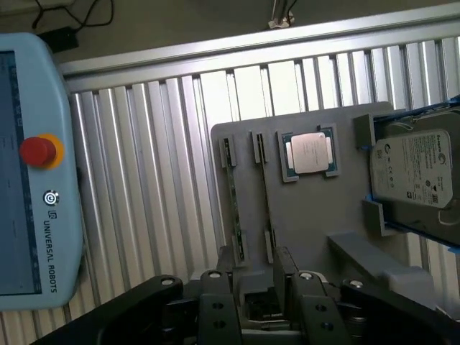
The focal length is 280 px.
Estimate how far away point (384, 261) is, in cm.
22.4
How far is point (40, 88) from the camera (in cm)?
29.0
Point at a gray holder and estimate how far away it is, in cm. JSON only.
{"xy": [316, 216], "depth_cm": 32.5}
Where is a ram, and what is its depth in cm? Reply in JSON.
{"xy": [235, 205], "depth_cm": 32.4}
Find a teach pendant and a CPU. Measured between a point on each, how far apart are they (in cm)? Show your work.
Teach pendant: pixel (32, 238), depth ≈ 30.5 cm
CPU: pixel (308, 152), depth ≈ 30.8 cm
Difference in the image plane ≈ 31.5 cm
Depth difference = 30.8 - 30.5 = 0.3 cm
Distance = sqrt(difference in the image plane^2 + depth difference^2) = sqrt(31.5^2 + 0.3^2) = 31.5 cm
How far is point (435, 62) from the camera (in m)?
0.324
